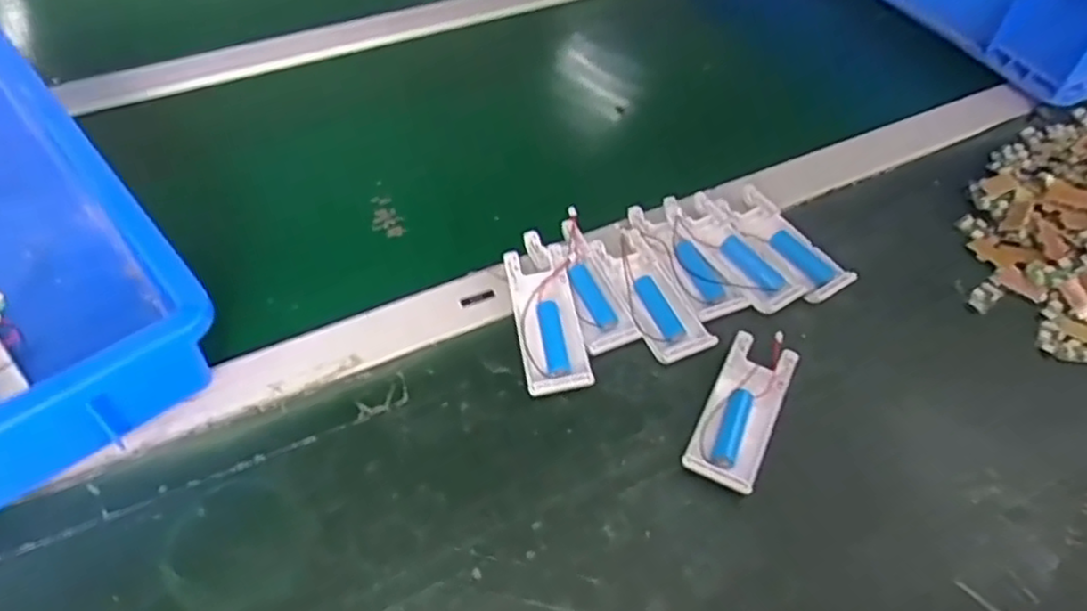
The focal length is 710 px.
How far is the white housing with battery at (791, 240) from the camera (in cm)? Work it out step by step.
Endpoints: (719, 198), (832, 295)
True size: about 10.7 cm
Size in pixels = sqrt((832 - 719)^2 + (295 - 198)^2) = 149 px
Distance from the camera = focal length * true size / size in pixels = 710 * 10.7 / 149 = 51.0 cm
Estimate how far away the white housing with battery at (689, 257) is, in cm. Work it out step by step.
Endpoints: (638, 205), (720, 317)
True size: about 9.6 cm
Size in pixels = sqrt((720 - 638)^2 + (317 - 205)^2) = 139 px
Distance from the camera = focal length * true size / size in pixels = 710 * 9.6 / 139 = 49.0 cm
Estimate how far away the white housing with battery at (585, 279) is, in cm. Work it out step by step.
Endpoints: (532, 230), (608, 350)
True size: about 9.5 cm
Size in pixels = sqrt((608 - 532)^2 + (350 - 230)^2) = 142 px
Distance from the camera = focal length * true size / size in pixels = 710 * 9.5 / 142 = 47.5 cm
